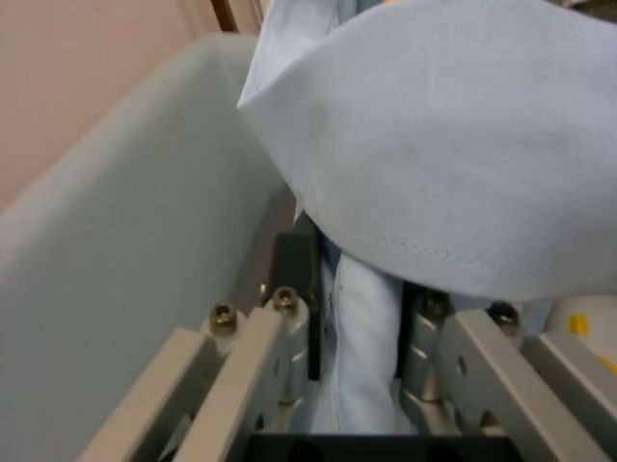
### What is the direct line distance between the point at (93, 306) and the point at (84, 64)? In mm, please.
In the real scene, the point at (93, 306) and the point at (84, 64) are separated by 367 millimeters, point to point.

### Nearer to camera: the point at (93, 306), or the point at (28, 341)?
Looking at the point at (93, 306) and the point at (28, 341), the camera sits closer to the point at (28, 341).

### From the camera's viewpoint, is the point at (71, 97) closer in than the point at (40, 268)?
no

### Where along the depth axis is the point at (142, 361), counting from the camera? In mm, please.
From the viewpoint of this photo, the point at (142, 361) is 555 millimeters away.

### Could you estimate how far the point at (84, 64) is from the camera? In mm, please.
The distance from the camera to the point at (84, 64) comes out to 607 millimeters.

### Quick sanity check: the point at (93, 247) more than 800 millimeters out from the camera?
no

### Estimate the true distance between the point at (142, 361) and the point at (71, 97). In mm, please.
Between the point at (142, 361) and the point at (71, 97), the distance is 400 millimeters.

